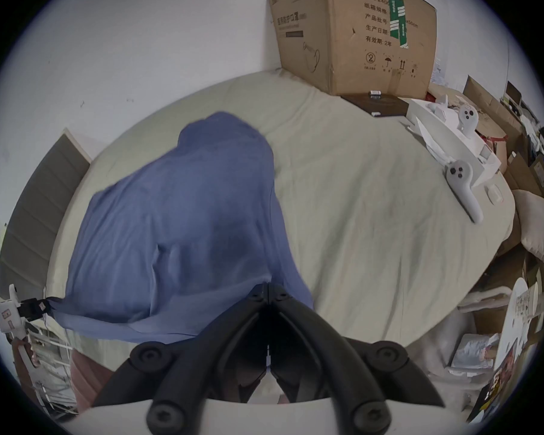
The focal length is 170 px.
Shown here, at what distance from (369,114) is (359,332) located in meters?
0.475

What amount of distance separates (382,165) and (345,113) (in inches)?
7.92

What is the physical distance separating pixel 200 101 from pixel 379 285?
835 mm

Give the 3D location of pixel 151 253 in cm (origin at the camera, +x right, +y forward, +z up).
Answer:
(-20.4, 23.8, -6.1)

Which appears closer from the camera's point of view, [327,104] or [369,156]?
[369,156]

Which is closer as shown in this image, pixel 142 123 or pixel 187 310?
pixel 187 310

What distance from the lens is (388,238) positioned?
19.5 centimetres

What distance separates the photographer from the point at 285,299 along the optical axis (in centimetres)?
8.4

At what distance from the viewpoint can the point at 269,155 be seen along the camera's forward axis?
30.0 cm

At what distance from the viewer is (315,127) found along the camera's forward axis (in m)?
0.337

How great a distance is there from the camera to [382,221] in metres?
0.208

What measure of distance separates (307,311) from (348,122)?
40.8 centimetres

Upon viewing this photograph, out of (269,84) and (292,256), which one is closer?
(292,256)

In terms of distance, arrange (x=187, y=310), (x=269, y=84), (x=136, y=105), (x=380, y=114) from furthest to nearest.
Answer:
1. (x=136, y=105)
2. (x=269, y=84)
3. (x=380, y=114)
4. (x=187, y=310)

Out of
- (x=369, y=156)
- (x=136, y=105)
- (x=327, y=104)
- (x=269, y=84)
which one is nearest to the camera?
(x=369, y=156)

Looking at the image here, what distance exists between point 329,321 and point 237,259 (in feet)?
0.446

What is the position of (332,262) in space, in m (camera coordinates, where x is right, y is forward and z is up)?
(0.073, 0.193, -0.055)

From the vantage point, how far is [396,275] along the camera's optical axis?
169mm

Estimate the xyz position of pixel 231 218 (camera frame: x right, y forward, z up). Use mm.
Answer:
(-60, 247, -1)

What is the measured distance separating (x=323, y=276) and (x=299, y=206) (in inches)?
4.05

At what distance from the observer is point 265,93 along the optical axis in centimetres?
49.0

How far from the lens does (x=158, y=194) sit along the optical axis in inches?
11.85

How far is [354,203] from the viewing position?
0.754 feet
